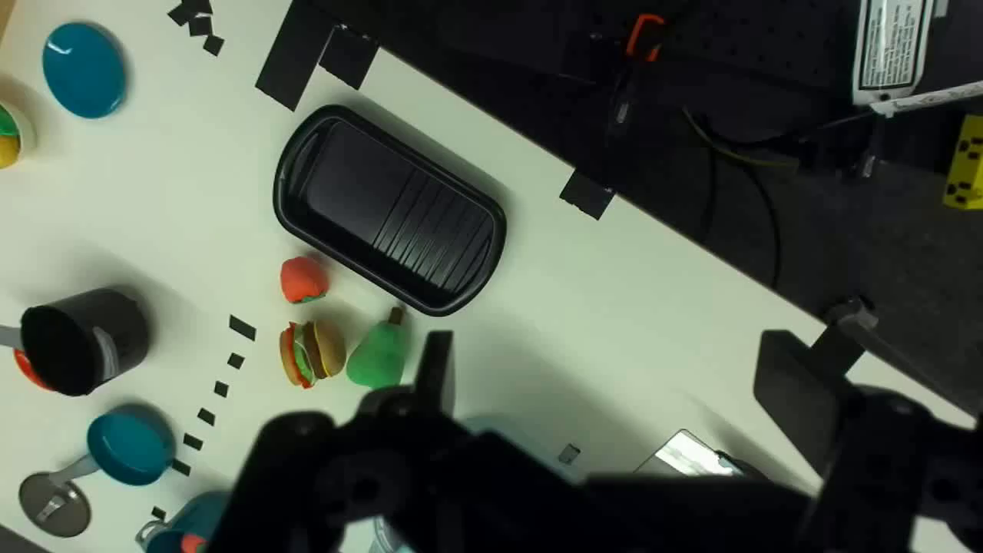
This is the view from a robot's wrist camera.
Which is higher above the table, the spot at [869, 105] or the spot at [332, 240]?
The spot at [869, 105].

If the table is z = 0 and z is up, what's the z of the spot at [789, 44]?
Approx. 1.8 cm.

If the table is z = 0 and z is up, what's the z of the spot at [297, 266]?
Approx. 3.3 cm.

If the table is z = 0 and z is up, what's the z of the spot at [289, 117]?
Approx. 0.0 cm.

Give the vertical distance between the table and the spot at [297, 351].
Approx. 6.2 cm.

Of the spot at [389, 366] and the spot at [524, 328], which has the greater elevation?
The spot at [389, 366].

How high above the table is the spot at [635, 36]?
Approx. 1.8 cm.

